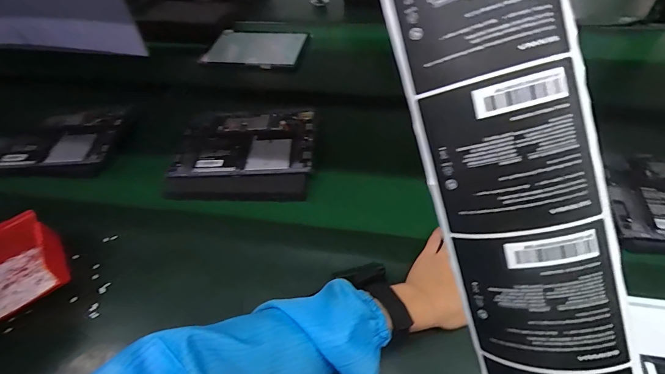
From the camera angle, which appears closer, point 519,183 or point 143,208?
point 519,183

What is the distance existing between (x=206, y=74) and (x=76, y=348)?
687 millimetres

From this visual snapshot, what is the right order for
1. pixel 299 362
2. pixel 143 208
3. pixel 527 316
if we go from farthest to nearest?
1. pixel 143 208
2. pixel 299 362
3. pixel 527 316

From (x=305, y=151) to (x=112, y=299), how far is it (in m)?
0.368

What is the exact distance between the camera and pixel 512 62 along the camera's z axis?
168 mm

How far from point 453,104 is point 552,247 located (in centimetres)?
8.9

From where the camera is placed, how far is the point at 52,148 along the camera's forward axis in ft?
2.212

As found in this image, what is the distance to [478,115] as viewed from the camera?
17.5cm

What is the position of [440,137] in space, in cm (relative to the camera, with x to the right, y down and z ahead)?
(5.9, -2.7, 19.0)

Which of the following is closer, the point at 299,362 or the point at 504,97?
the point at 504,97

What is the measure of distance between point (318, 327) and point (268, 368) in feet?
0.191

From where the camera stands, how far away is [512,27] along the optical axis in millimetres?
166

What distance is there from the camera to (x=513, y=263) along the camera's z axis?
18.7 centimetres

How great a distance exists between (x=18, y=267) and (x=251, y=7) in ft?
3.108

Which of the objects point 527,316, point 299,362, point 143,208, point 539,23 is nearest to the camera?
point 539,23

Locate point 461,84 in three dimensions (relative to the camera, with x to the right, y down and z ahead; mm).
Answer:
(65, -52, 176)

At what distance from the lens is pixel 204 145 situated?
64.6 cm

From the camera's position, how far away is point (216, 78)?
0.893m

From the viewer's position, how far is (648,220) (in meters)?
0.478

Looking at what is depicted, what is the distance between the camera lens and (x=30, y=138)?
2.202 ft

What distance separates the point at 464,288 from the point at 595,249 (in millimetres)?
71

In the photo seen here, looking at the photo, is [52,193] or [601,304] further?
[52,193]

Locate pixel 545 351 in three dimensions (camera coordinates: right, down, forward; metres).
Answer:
(0.118, 0.091, 0.192)
